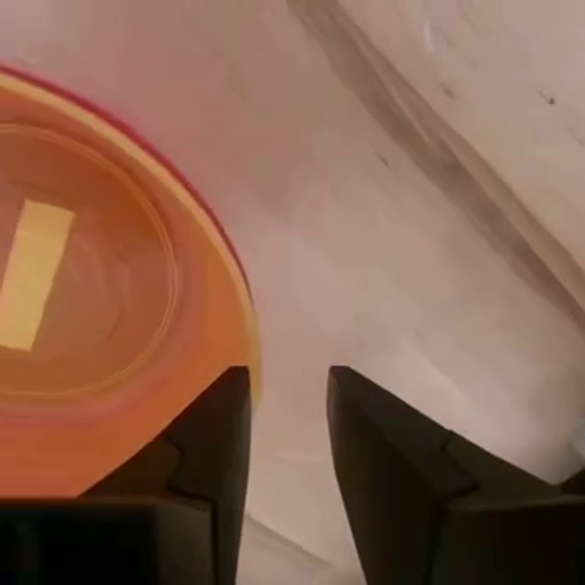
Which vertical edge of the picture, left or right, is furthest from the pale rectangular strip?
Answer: right
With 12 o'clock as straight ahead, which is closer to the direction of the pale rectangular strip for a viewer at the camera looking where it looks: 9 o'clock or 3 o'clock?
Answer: 9 o'clock
